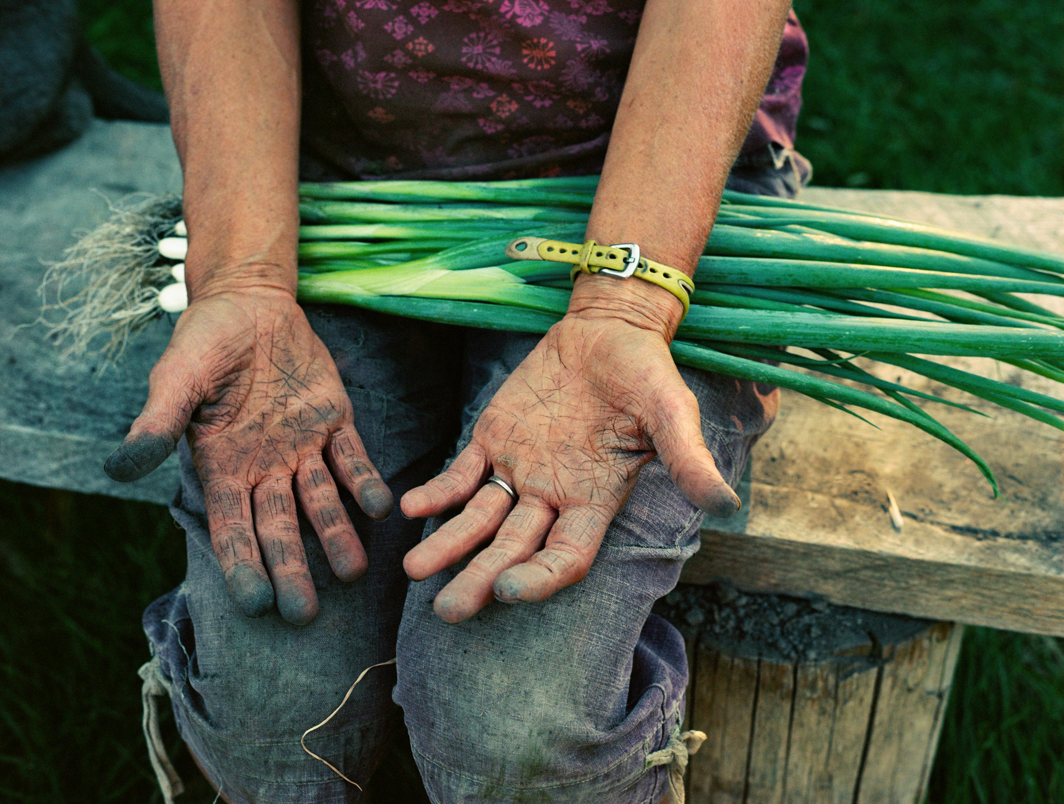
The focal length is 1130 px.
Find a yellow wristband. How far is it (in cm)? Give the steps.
Position in the image: (604, 263)
Endpoints: (511, 242), (694, 284)
Size in pixels = √((694 - 511)² + (284 - 242)²) = 188 px
True size ≈ 9.8 cm
Distance = focal length · true size / size in pixels = 1130 · 9.8 / 188 = 58.9 cm
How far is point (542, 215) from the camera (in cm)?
66.3
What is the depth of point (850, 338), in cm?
58.2
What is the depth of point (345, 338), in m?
0.671
